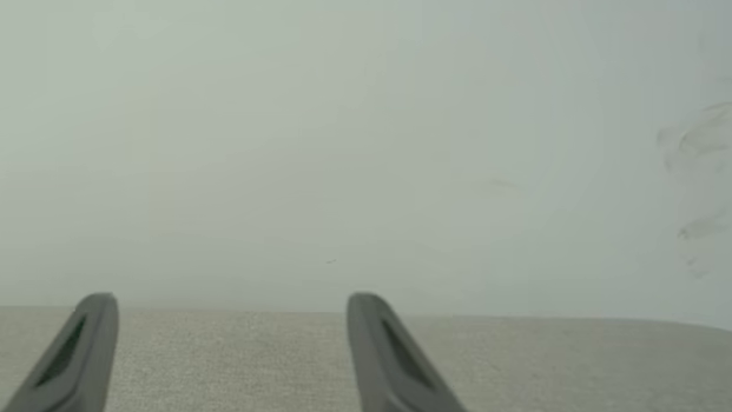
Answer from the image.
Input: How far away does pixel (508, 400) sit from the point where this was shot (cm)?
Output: 36.7
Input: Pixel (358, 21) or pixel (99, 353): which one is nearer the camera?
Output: pixel (99, 353)
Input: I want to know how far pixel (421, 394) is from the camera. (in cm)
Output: 8.3
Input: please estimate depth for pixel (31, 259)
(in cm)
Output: 61.7
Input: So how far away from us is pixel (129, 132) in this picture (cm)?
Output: 59.0
